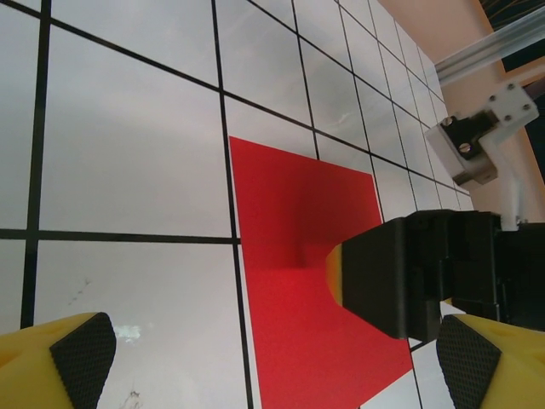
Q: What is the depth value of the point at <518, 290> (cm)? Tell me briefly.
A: 16.1 centimeters, roughly.
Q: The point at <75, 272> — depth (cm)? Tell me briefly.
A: Roughly 13.4 centimeters from the viewpoint.
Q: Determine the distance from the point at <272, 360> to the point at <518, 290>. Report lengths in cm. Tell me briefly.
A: Roughly 13.3 centimeters.
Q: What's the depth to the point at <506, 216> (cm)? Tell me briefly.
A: Maybe 16.9 centimeters.
